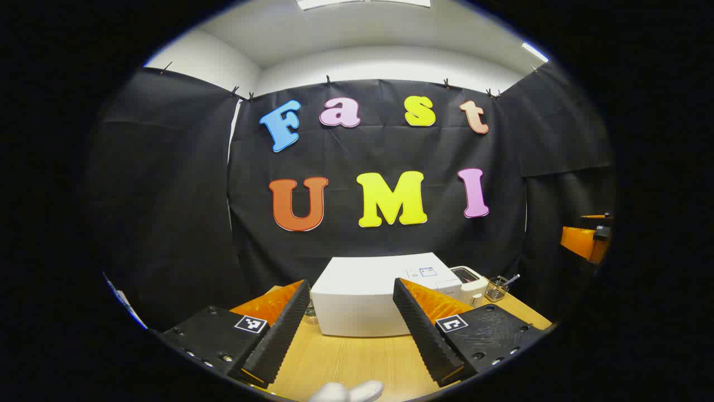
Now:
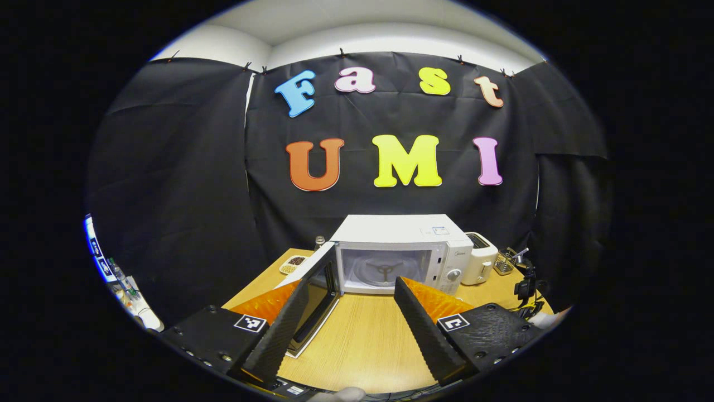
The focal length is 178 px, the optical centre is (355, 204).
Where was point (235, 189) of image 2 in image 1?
[218, 224]
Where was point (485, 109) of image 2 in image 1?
[471, 137]
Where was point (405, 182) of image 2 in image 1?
[390, 221]
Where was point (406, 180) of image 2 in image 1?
[391, 219]
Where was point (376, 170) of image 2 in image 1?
[361, 210]
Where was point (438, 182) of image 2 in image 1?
[424, 219]
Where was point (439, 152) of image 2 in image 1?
[424, 188]
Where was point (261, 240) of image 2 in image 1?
[245, 277]
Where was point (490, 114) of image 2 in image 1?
[476, 142]
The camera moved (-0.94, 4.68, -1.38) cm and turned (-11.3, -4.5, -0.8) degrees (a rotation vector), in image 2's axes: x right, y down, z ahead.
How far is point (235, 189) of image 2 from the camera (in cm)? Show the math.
Match in image 1: (218, 224)
Lens distortion: too large to triangulate
Depth by eye ≈ 76.2 cm
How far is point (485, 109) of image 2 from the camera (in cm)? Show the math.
Match in image 1: (471, 137)
Lens distortion: too large to triangulate
Depth by eye ≈ 64.7 cm
